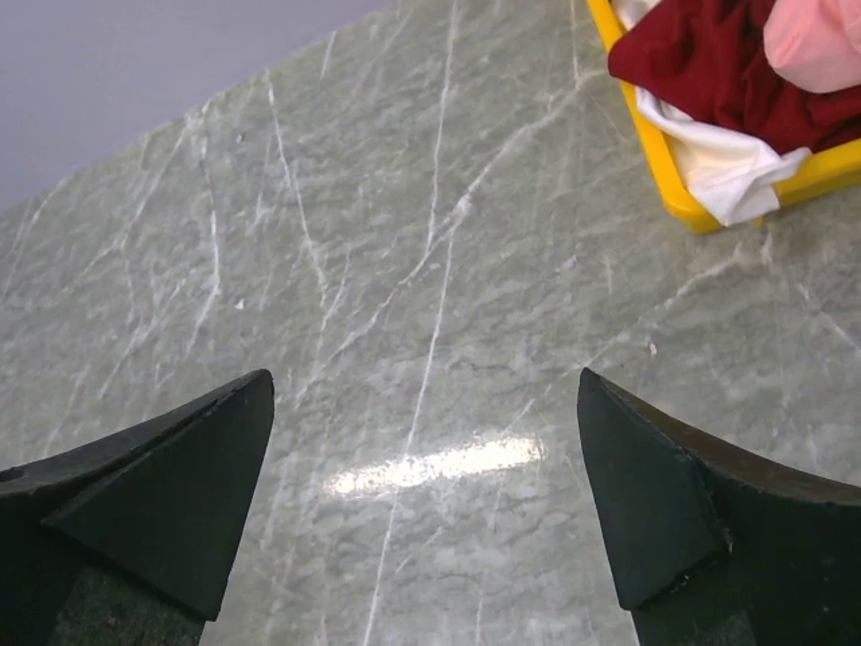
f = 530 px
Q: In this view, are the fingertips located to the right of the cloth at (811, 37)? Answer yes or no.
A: No.
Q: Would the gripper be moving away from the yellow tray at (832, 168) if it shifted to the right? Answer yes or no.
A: No.
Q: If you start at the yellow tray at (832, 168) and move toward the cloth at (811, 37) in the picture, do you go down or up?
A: Up.
